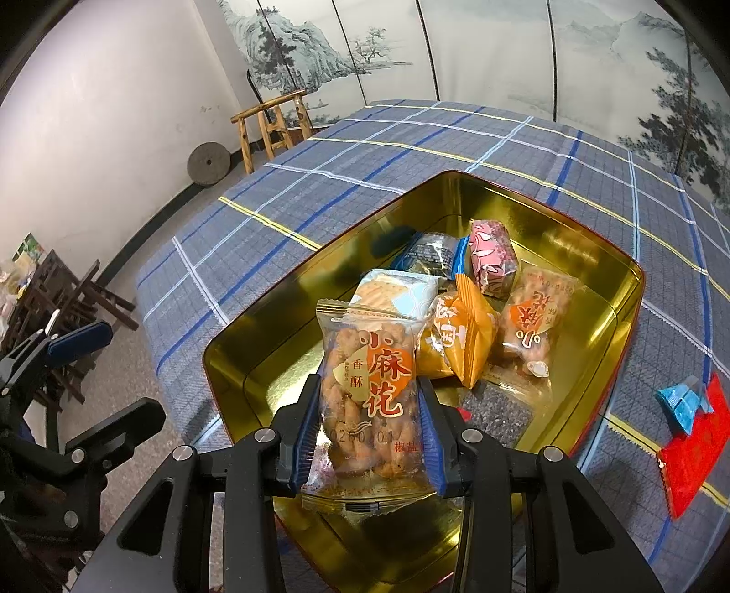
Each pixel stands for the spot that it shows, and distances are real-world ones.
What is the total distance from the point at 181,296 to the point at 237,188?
24.8cm

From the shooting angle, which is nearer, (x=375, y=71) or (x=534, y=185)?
(x=534, y=185)

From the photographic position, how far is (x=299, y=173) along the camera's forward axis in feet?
1.256

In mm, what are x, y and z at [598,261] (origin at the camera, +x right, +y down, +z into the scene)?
(157, -33, 140)

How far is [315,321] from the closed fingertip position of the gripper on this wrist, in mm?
91

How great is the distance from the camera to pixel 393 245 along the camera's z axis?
21.7cm

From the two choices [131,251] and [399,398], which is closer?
[399,398]

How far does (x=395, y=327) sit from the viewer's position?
0.400 ft

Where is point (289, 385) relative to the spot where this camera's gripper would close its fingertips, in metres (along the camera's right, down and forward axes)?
(-0.053, 0.015, 0.054)

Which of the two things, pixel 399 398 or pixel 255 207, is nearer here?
pixel 399 398

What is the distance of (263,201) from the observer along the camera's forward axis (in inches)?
14.07

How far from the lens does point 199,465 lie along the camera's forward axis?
0.209ft

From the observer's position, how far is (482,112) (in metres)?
0.410

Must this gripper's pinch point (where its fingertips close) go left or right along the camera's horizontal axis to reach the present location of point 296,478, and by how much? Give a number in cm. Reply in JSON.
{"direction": "left", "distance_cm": 2.0}

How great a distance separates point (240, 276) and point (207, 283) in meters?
0.049

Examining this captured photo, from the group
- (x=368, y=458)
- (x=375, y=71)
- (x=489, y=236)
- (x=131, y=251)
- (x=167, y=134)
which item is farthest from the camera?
(x=131, y=251)

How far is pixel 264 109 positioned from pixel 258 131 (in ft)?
6.512

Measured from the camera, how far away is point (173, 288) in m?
0.298

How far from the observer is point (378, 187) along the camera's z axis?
30.1cm

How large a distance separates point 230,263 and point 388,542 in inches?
11.70

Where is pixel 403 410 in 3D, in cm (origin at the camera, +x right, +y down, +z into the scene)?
(1.4, 3.8, 10.1)

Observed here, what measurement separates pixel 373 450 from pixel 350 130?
544 mm

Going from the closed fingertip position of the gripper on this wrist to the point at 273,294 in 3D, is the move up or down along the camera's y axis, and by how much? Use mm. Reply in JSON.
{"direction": "up", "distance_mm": 46}

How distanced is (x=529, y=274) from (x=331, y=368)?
0.144 meters

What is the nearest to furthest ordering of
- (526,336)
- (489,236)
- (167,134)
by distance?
(526,336) < (489,236) < (167,134)

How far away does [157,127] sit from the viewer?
5.593ft

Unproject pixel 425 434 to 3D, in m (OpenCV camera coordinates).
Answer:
(0.021, 0.044, 0.091)
